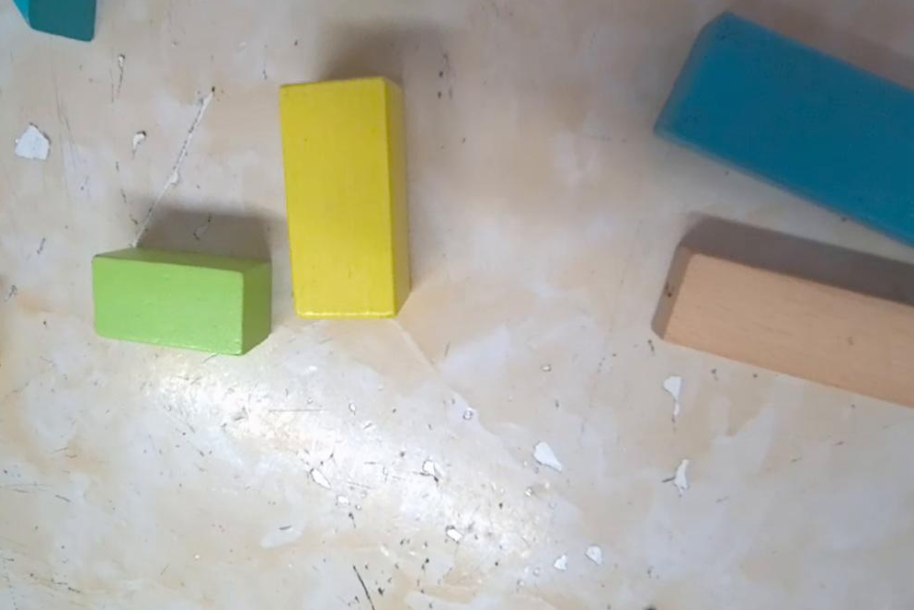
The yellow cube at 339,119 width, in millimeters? about 32 mm
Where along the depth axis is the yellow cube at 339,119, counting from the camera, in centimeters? about 16.2 cm
